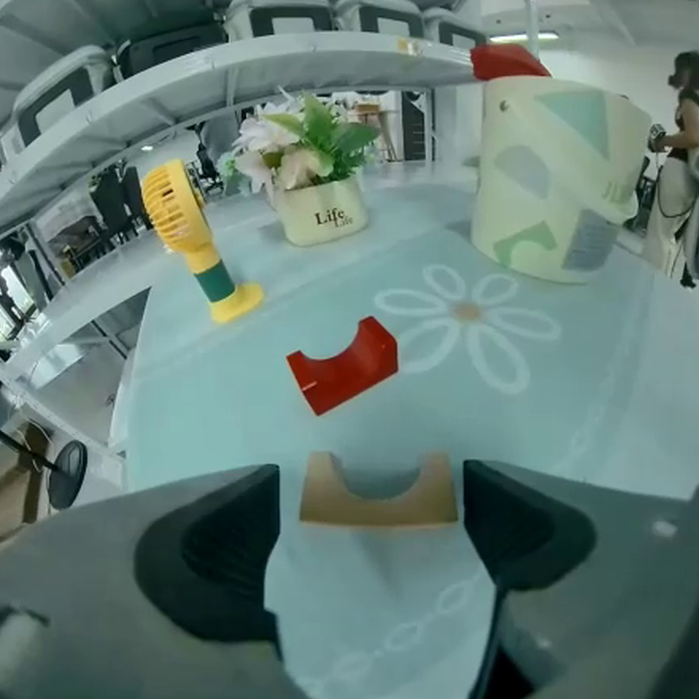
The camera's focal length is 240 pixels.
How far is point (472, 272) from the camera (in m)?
0.235
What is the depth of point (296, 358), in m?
0.136
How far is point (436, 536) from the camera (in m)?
0.092
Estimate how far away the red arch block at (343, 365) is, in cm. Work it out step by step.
True size ~ 6.2 cm
Edges: (298, 388), (396, 339)
Size in the image = sqrt((396 - 298)**2 + (388 - 339)**2) = 110 px
Depth = focal length * true size / size in the image = 240 * 6.2 / 110 = 13.5 cm
